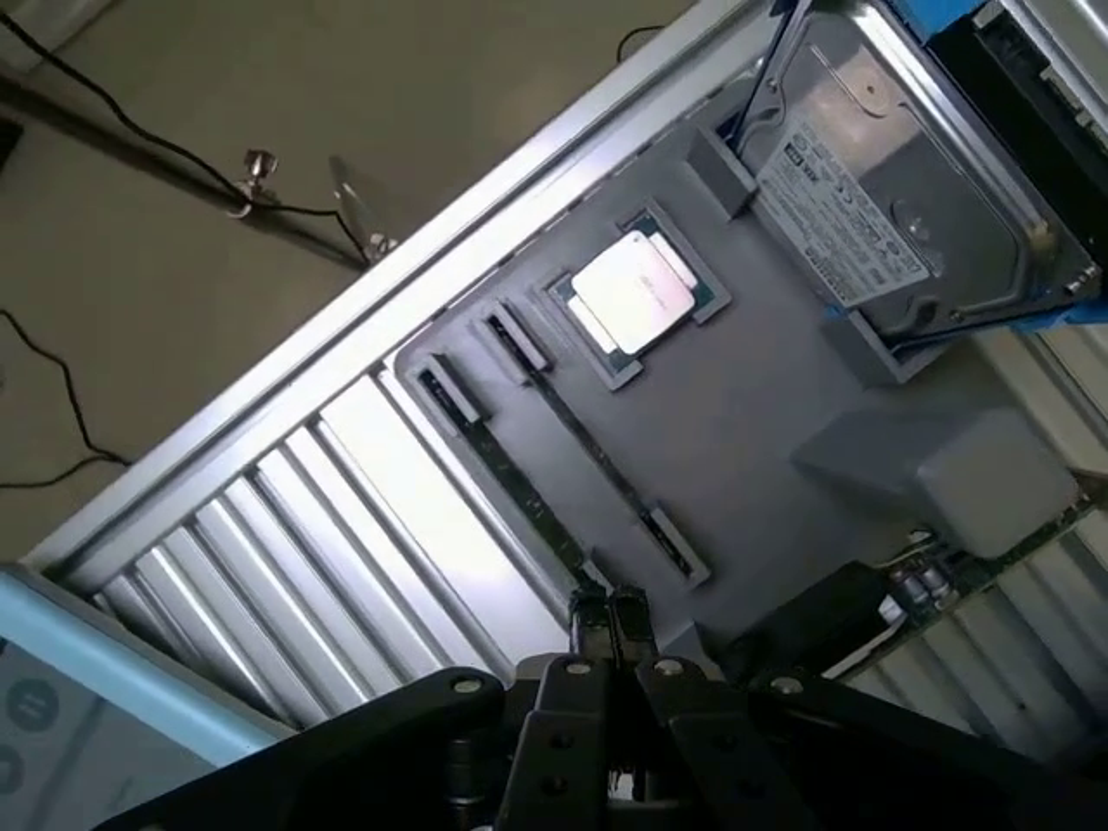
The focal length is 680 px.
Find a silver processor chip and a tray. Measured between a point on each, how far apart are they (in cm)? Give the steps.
Silver processor chip: pixel (632, 289), depth ≈ 28.7 cm
Tray: pixel (778, 416), depth ≈ 29.6 cm
Gap across the image ≈ 8.3 cm
Depth gap = 29.6 - 28.7 = 0.9 cm
Straight-line distance = √(gap across the image² + depth gap²) = √(8.3² + 0.9²) = 8.3 cm
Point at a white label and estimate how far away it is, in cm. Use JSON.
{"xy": [840, 220], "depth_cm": 22.3}
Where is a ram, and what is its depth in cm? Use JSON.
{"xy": [992, 547], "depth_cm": 16.0}
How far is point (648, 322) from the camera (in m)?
0.287
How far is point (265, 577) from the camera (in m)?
0.327
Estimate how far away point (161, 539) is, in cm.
33.2
